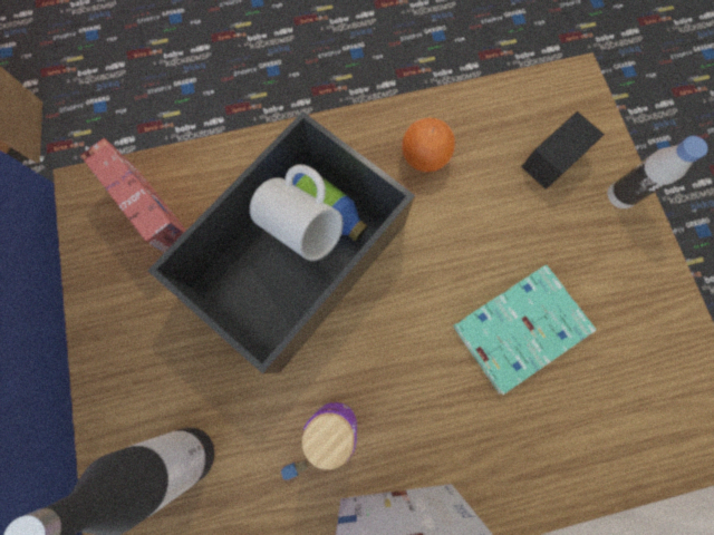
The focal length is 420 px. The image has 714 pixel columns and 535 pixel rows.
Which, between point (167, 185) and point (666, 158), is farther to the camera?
point (167, 185)

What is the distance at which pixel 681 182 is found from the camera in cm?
155.3

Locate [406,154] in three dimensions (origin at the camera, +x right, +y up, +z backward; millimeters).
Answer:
(78, 177, -656)

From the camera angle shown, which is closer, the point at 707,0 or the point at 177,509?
the point at 177,509

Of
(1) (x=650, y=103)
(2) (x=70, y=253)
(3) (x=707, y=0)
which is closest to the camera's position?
(2) (x=70, y=253)

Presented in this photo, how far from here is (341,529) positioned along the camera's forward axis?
465 millimetres

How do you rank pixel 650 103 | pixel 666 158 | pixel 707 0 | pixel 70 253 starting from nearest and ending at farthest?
pixel 666 158, pixel 70 253, pixel 650 103, pixel 707 0

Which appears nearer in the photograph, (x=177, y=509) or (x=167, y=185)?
(x=177, y=509)

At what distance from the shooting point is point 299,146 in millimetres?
634

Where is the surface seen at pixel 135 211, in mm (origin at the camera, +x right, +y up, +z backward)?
(-307, 78, -580)

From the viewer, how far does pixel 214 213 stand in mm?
561

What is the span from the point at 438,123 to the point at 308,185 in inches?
8.69

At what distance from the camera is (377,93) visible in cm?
164.4

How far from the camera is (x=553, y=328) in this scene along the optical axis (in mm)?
619

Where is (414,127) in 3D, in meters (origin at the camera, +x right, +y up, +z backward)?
(0.088, 0.214, -0.642)

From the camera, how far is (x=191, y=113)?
1.624 metres

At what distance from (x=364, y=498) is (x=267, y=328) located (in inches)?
10.75

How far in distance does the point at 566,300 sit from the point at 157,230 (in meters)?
0.598

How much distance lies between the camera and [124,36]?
5.606 ft

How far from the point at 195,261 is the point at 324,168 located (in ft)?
0.830

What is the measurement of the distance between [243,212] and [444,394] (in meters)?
0.401

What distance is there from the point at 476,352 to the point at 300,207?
32.7cm

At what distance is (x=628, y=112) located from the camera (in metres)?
1.623
